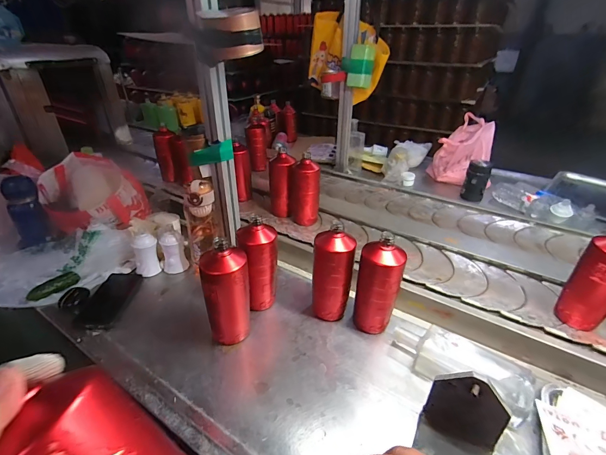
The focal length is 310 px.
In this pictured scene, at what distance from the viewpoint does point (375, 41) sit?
1110mm

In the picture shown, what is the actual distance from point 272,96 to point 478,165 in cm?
176.3

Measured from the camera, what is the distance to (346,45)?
1093 millimetres

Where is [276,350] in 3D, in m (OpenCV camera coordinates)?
(-0.051, 0.237, 0.604)

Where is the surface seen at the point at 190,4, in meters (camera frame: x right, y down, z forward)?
(-0.206, -0.410, 0.576)

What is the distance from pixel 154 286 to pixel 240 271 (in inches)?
13.02

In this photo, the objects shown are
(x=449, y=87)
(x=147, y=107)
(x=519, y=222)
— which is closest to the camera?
(x=519, y=222)

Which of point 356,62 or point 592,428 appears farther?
point 356,62

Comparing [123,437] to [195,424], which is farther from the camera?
[195,424]

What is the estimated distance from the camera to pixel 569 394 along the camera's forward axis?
1.695 ft

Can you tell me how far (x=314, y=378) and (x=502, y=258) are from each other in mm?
618

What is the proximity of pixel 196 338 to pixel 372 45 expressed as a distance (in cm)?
109.2

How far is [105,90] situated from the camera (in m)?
1.491

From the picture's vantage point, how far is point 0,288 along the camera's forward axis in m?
0.667

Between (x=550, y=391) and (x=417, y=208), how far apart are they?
0.642 m

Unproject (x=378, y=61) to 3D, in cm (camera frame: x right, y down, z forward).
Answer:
(26.7, -58.4, 110.6)

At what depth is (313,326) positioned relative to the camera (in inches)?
25.60

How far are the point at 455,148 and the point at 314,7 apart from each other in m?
1.600

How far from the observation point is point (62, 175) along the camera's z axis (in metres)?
0.882

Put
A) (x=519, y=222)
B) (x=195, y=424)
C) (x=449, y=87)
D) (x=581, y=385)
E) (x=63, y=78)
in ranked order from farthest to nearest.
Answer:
(x=449, y=87), (x=63, y=78), (x=519, y=222), (x=581, y=385), (x=195, y=424)

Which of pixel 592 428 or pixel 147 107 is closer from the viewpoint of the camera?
pixel 592 428

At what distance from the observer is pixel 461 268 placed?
2.584 feet

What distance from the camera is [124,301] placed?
714 millimetres
